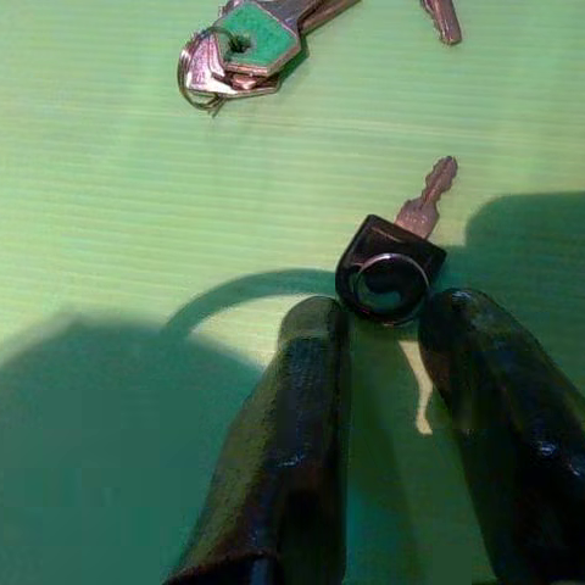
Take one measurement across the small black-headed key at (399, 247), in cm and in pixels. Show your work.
Actual size ≈ 4.1 cm
Edges: (362, 315), (450, 156)
Apparent size = √((450 - 362)² + (315 - 156)²) = 182 px
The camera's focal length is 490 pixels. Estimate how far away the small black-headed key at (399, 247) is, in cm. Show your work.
Distance from the camera = focal length × actual size / apparent size = 490 × 4.1 / 182 = 11.0 cm
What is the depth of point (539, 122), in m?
0.111
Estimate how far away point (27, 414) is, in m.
0.113
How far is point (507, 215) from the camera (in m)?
0.107
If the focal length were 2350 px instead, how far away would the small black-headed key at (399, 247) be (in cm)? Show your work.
Distance from the camera = focal length × actual size / apparent size = 2350 × 4.1 / 182 = 52.9 cm
